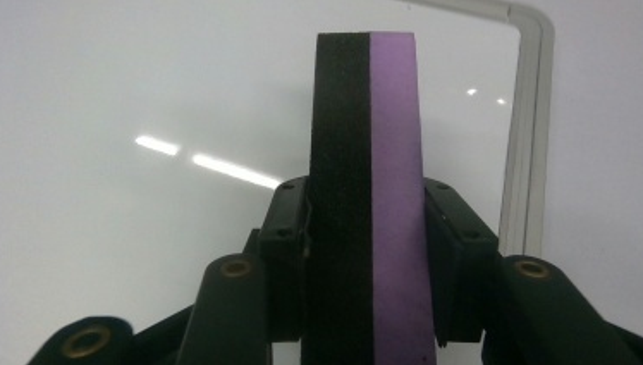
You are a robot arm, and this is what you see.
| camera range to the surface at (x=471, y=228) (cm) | 7.7 |
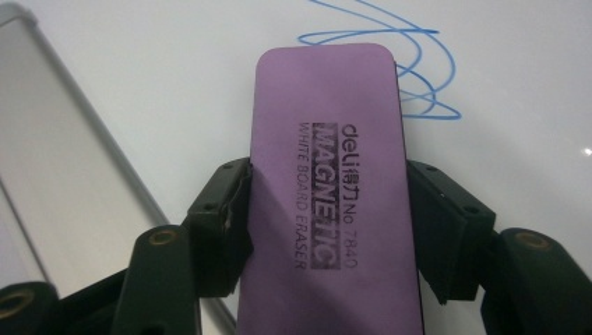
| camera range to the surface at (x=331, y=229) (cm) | 8.2 |
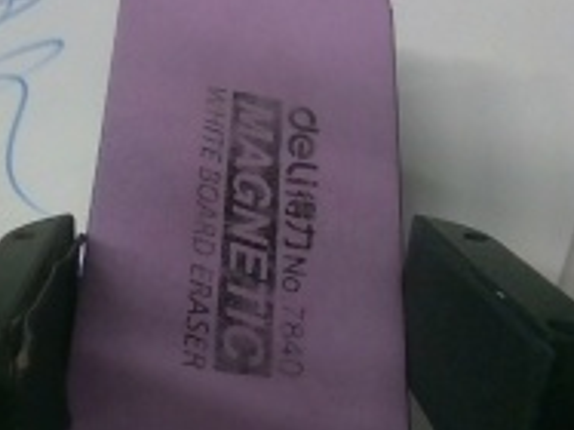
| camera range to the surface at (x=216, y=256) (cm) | 9.2 |
